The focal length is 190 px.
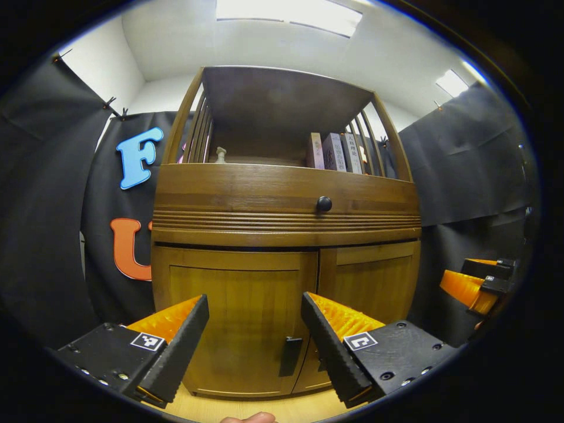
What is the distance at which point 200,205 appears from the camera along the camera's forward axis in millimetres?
240

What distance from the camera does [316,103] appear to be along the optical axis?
56.6cm

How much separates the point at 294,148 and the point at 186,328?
30.24 inches

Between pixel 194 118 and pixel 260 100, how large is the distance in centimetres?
25.5

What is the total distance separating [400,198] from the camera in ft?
1.080

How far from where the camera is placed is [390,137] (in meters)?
0.454

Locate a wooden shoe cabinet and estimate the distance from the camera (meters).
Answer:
(285,194), 0.275 meters

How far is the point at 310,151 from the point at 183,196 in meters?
0.497

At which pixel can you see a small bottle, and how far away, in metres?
(221, 154), 0.594 metres

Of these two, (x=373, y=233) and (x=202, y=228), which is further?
(x=373, y=233)

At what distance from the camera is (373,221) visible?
11.90 inches

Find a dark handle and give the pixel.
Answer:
(290, 356)

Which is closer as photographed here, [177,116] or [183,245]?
[183,245]

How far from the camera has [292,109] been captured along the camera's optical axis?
594 millimetres

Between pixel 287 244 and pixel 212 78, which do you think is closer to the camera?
pixel 287 244

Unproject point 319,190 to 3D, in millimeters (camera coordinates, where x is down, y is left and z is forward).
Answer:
(-37, -60, 289)

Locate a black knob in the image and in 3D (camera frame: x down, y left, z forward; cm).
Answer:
(324, 204), at (-1.2, -6.3, 27.4)

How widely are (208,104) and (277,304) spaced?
0.670 metres

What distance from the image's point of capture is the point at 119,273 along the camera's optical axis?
51.3 cm

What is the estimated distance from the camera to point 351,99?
538 mm

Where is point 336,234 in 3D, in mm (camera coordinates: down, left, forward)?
(40, -86, 282)
